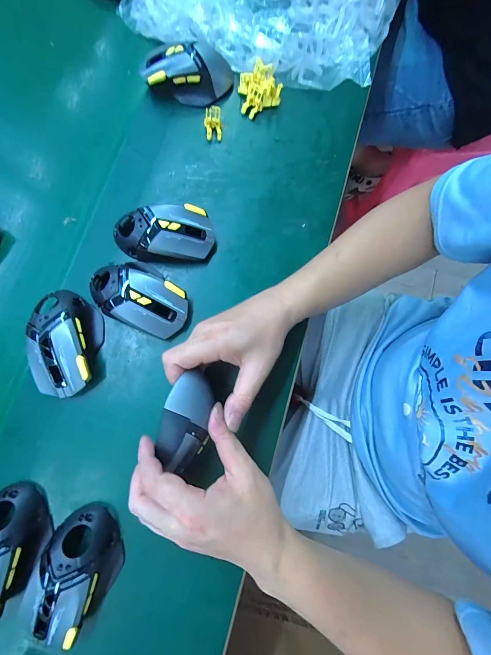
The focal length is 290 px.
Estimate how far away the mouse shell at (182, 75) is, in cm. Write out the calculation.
Endpoints: (141, 75), (233, 75)
Actual span ≈ 12.3 cm
Span in pixels = 233 - 141 = 92 px
Depth = focal length * actual span / span in pixels = 290 * 12.3 / 92 = 38.8 cm
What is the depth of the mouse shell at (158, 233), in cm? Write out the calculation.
Endpoints: (113, 233), (214, 233)
Actual span ≈ 12.2 cm
Span in pixels = 214 - 113 = 101 px
Depth = focal length * actual span / span in pixels = 290 * 12.2 / 101 = 35.0 cm
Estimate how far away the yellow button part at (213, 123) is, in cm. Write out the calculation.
Endpoints: (214, 105), (217, 141)
Actual span ≈ 4.8 cm
Span in pixels = sqrt((217 - 214)^2 + (141 - 105)^2) = 36 px
Depth = focal length * actual span / span in pixels = 290 * 4.8 / 36 = 38.7 cm
